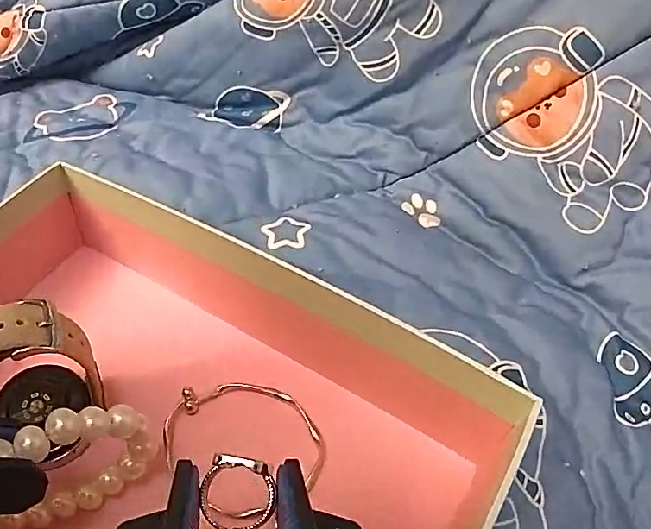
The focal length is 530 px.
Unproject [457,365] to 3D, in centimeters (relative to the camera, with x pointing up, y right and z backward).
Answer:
(-2.9, 4.0, -15.3)

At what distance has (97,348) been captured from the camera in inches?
7.51

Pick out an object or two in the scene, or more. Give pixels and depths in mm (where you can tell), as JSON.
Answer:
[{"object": "quilt", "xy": [580, 127], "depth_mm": 230}, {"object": "small silver ring", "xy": [236, 492]}, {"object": "pink-lined box", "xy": [297, 291], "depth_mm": 171}, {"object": "thin wire bangle", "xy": [279, 410]}, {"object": "beige-strap watch", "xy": [16, 343], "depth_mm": 126}, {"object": "pearl bracelet", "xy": [89, 463]}]

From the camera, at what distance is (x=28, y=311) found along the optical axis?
135mm

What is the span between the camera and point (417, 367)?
163mm

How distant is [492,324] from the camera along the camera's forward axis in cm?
22.1

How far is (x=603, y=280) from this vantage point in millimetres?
237

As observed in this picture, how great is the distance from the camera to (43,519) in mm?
141

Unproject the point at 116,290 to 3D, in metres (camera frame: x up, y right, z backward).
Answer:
(-0.010, -0.087, -0.211)

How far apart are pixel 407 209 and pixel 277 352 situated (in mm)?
107

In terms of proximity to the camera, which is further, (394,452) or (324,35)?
(324,35)

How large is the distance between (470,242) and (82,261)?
0.596 ft

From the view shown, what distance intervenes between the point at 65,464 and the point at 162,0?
27.3 centimetres

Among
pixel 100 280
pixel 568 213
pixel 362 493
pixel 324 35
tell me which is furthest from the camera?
pixel 324 35

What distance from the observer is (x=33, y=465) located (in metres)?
0.106

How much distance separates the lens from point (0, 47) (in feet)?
0.915

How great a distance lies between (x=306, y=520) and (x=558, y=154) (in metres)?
0.215

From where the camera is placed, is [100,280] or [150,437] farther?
[100,280]
